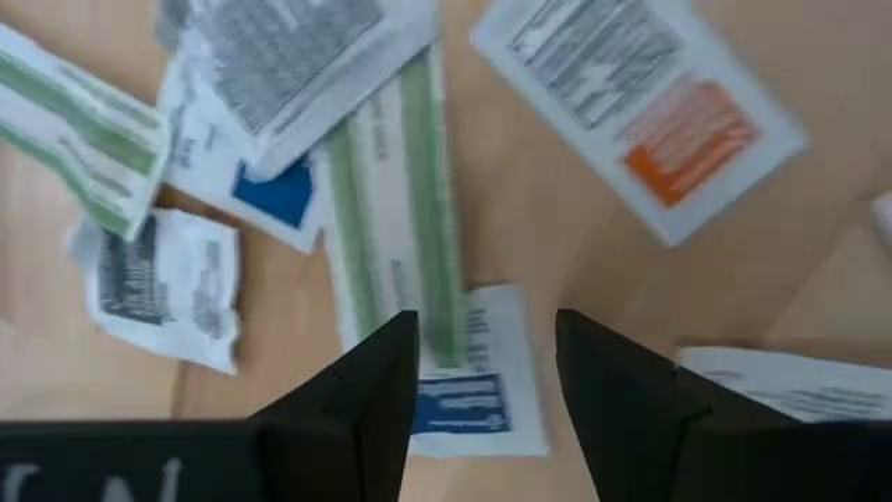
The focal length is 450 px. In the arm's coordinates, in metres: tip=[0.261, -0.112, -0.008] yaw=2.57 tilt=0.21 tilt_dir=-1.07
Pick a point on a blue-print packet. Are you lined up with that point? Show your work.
Blue-print packet: at (474, 393)
Spot straight below the gripper: (492, 330)
Gap right in the picture ~ -0.005 m
Gap up in the picture ~ -0.019 m
Picture right, in the arm's axes = (cos(yaw), sin(yaw)) = (cos(2.57), sin(2.57)) = (-0.841, 0.541)
Picture up, in the arm's axes = (-sin(yaw), cos(yaw)) = (-0.541, -0.841)
Move = gap right * picture right + gap up * picture up = -0.005 * (-0.841, 0.541) + (-0.019) * (-0.541, -0.841) = (0.014, 0.013) m
New position = tip + move = (0.261, -0.112) + (0.014, 0.013) = (0.275, -0.099) m
Distance to move = sqrt(0.014**2 + 0.013**2) = 0.019 m
Lined up (within 0.02 m)? 0.019 < 0.02, so yes
